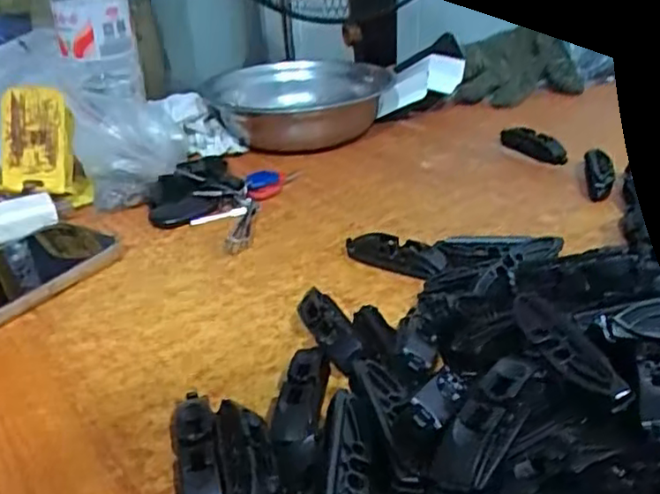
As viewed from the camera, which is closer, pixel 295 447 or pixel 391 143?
pixel 295 447

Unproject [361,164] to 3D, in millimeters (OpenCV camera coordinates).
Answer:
(29, -78, 618)

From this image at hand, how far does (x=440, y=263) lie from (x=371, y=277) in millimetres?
48

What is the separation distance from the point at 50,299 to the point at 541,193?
38.0 cm

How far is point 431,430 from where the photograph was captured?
0.253 metres

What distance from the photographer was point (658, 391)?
0.240m

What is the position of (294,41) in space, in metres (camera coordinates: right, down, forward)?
(-0.081, -0.467, 1.497)

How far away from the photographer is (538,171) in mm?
576

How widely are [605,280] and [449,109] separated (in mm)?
465

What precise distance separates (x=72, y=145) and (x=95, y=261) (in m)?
0.148

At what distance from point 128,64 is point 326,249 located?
0.998 ft

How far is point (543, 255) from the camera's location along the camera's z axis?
0.390 m

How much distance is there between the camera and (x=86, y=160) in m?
0.576

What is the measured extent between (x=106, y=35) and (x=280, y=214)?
0.255 metres

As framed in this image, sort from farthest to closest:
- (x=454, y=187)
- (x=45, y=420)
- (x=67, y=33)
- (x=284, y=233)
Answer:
(x=67, y=33), (x=454, y=187), (x=284, y=233), (x=45, y=420)

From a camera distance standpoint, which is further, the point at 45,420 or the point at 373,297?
the point at 373,297

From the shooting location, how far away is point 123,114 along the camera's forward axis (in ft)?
2.011

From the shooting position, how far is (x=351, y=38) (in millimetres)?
933

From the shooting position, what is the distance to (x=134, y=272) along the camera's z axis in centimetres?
47.0

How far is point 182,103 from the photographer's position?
2.235 ft

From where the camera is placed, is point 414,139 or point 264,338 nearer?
point 264,338

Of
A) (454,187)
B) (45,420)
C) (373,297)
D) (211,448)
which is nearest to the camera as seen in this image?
(211,448)

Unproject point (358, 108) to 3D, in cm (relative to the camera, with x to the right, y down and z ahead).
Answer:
(2.7, -13.0, 62.0)
